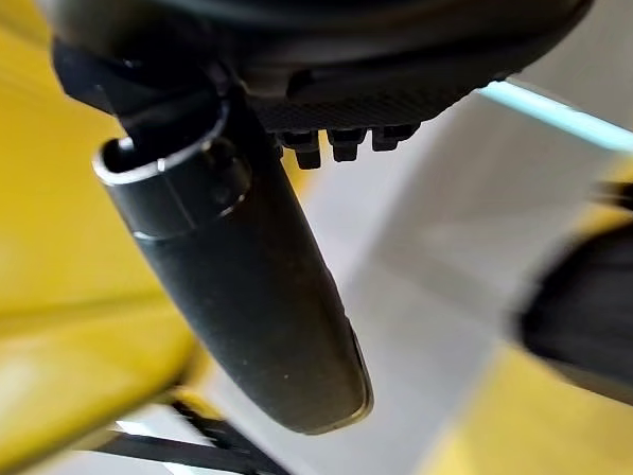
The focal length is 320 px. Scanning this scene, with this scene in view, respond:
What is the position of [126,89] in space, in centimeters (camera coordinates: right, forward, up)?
(-2.6, 4.5, 2.1)

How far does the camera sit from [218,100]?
0.05 m

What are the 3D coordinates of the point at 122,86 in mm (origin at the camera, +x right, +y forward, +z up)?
(-27, 45, 21)

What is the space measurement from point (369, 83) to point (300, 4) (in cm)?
1.4

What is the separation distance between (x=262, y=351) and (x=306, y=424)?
0.126 feet

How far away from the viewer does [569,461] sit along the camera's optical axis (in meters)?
0.23

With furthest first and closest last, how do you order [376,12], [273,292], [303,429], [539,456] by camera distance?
[539,456], [303,429], [273,292], [376,12]

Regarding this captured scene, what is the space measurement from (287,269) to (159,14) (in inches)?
1.62

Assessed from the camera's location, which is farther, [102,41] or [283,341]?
[283,341]

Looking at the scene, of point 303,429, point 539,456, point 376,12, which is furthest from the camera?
point 539,456

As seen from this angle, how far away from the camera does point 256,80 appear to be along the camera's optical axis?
0.05 metres

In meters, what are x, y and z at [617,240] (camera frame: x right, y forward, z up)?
(0.224, 0.236, -0.002)

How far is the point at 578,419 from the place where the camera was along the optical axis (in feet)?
0.77

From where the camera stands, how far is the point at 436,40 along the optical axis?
43mm

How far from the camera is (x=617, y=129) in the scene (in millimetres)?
350

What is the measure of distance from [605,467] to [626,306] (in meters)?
0.11

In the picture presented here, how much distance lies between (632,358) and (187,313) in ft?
0.86

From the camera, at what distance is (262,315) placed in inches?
2.50

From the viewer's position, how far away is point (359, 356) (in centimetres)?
9.4

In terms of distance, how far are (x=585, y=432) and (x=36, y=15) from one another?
44.7 centimetres

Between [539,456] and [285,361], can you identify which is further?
[539,456]

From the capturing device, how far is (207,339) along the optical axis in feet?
0.21

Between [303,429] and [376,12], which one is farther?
[303,429]
